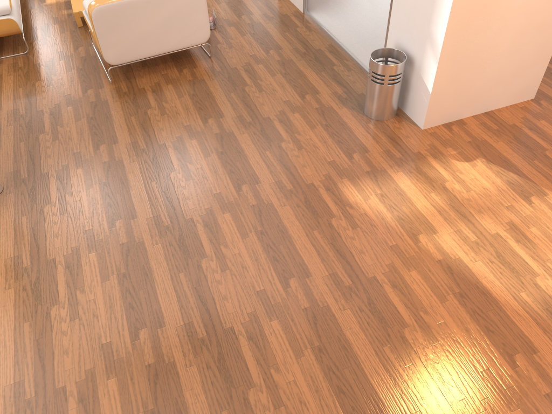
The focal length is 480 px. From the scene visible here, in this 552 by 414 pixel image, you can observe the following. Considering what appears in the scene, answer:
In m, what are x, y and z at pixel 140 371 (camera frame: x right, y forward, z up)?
(-0.63, 2.22, -0.76)

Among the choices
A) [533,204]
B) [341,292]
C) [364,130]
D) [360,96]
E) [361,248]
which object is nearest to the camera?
[341,292]

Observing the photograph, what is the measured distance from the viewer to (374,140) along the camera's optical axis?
337 cm

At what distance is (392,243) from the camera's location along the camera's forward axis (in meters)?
2.71

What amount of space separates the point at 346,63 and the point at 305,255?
2.14 metres

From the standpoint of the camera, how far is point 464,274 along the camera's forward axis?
8.37 ft

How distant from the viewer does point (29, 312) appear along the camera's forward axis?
96.8 inches

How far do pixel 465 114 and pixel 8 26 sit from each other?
392 cm

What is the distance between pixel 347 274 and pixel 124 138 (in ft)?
6.36

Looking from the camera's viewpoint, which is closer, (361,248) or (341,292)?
(341,292)

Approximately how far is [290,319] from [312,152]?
1.32 m

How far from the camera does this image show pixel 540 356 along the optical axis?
7.27ft

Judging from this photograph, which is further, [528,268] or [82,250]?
[82,250]

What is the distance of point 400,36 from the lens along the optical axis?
3.37 meters

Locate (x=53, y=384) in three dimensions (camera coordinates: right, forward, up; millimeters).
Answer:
(-1019, 2186, -812)

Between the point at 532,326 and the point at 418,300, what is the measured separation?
0.54 m

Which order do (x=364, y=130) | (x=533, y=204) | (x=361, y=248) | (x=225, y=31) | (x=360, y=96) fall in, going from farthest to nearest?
(x=225, y=31)
(x=360, y=96)
(x=364, y=130)
(x=533, y=204)
(x=361, y=248)

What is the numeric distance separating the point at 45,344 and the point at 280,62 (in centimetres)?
291

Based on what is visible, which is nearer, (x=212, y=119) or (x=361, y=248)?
(x=361, y=248)

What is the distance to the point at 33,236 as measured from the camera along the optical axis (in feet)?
9.27

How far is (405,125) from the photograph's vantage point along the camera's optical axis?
3481 mm

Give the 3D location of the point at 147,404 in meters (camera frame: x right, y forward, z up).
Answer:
(-0.57, 2.11, -0.87)

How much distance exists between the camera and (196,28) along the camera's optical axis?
13.1ft
